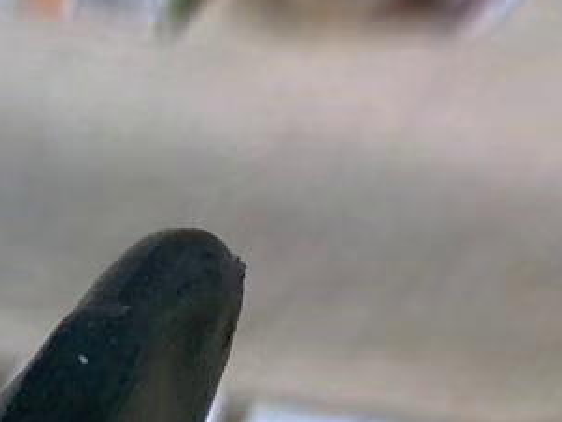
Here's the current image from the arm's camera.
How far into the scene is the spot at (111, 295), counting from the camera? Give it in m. 0.080m, roughly.
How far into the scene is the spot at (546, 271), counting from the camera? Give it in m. 0.194m, roughly.
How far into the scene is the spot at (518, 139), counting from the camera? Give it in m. 0.186m, roughly.
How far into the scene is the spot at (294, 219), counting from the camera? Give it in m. 0.202m, roughly.
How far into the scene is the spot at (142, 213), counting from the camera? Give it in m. 0.210m, roughly.
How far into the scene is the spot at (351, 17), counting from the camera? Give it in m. 0.237m, roughly.
